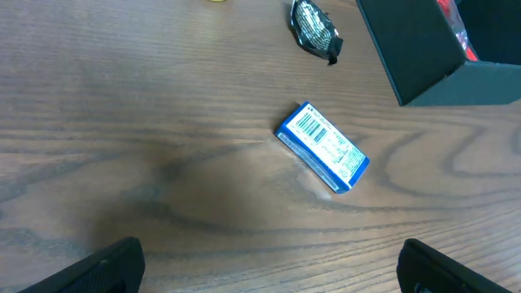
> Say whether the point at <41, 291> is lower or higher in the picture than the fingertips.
The point at <41, 291> is lower in the picture.
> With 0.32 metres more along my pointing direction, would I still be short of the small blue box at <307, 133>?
No
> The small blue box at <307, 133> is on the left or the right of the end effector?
Right, that's it.
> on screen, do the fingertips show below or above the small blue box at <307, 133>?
The fingertips appear below the small blue box at <307, 133> in the image.
